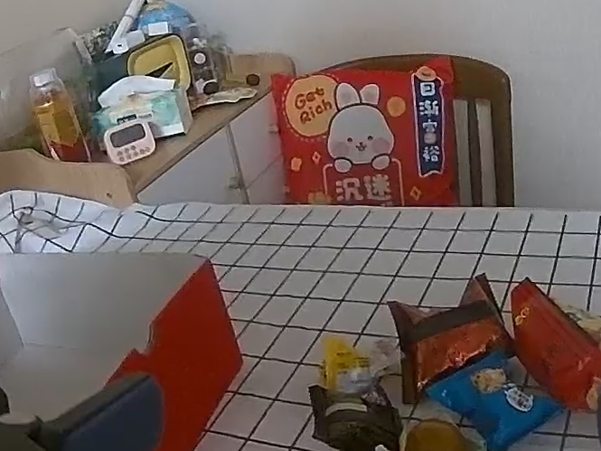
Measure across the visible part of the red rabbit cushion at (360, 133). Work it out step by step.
True size: about 33.6 cm
Opposite edges: (280, 136), (453, 131)
Size in the image = sqrt((453 - 280)^2 + (136 - 131)^2) = 173 px
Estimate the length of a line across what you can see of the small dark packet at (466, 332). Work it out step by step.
True size: about 7.8 cm
Opposite edges: (402, 352), (503, 322)
Size in the image = sqrt((503 - 402)^2 + (352 - 322)^2) = 105 px
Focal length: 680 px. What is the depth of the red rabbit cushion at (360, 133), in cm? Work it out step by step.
Depth = focal length * true size / size in the image = 680 * 33.6 / 173 = 132.1 cm
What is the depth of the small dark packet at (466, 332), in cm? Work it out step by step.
Depth = focal length * true size / size in the image = 680 * 7.8 / 105 = 50.5 cm
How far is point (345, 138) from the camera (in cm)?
125.8
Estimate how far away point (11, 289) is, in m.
0.602
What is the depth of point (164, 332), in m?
0.454
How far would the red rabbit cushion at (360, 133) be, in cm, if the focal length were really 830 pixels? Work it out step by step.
Depth = focal length * true size / size in the image = 830 * 33.6 / 173 = 161.2 cm
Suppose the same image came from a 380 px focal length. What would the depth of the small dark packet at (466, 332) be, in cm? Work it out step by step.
Depth = focal length * true size / size in the image = 380 * 7.8 / 105 = 28.2 cm
